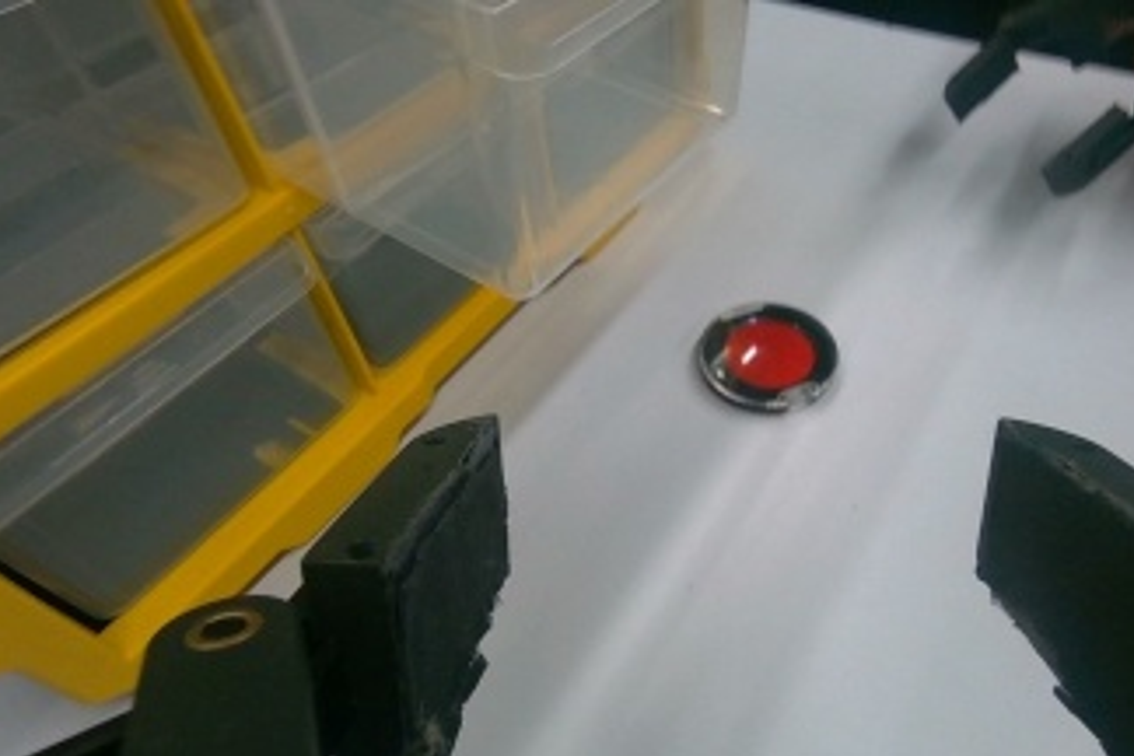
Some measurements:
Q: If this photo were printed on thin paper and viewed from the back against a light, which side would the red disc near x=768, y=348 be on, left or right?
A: left
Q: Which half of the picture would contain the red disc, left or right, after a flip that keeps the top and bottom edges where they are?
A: left
